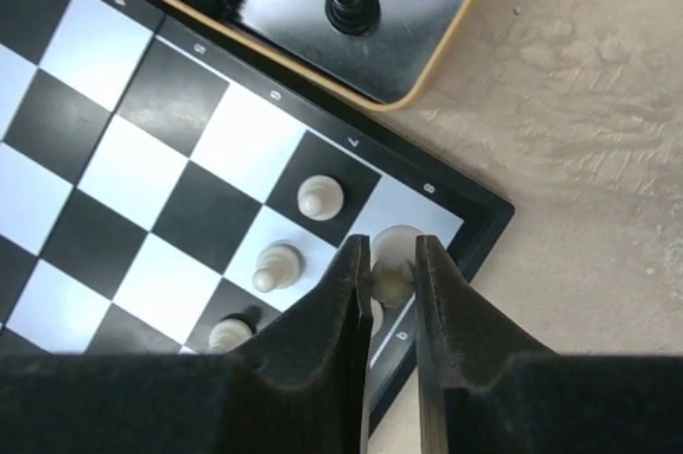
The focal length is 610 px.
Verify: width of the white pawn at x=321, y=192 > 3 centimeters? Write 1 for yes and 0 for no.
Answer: 0
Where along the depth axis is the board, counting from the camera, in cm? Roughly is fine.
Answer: The depth is 22 centimeters.
